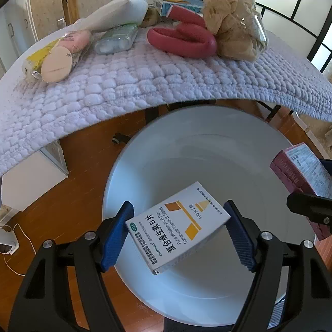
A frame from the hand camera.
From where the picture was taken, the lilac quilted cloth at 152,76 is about 12.4 centimetres away.
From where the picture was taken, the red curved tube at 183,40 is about 12.7 centimetres away.
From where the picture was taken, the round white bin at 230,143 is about 17.9 centimetres away.
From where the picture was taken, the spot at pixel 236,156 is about 18.0 centimetres away.
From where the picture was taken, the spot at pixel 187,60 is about 14.0 centimetres away.
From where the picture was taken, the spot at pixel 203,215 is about 9.6 centimetres away.
